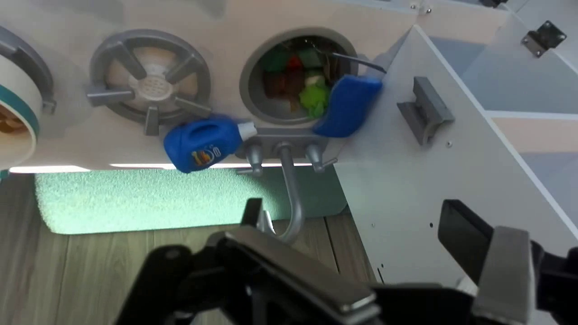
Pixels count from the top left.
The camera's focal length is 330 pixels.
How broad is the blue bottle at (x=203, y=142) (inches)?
Around 2.3 in.
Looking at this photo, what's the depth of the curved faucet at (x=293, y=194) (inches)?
Around 18.5 in.
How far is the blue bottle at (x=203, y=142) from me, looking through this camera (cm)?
Around 41.8 cm.
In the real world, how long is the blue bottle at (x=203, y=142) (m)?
Around 0.119 m.
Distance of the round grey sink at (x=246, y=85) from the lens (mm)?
Around 409 mm.
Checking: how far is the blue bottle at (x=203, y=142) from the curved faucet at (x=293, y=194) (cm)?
Around 14.4 cm.
